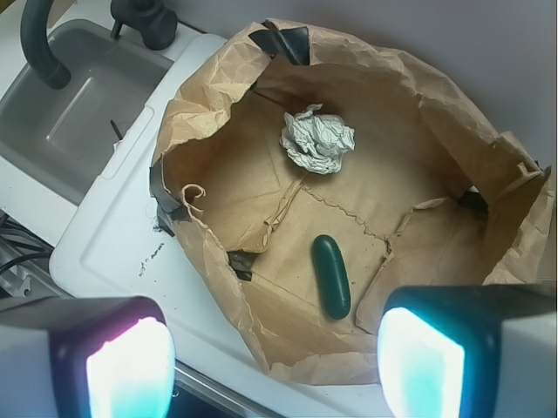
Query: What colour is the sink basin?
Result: The sink basin is grey.
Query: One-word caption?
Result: Unpacking
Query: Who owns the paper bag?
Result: I can't tell from the photo who owns the paper bag.
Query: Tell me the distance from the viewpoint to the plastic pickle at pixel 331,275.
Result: 25.0 cm
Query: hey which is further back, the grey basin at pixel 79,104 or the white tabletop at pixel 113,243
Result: the grey basin
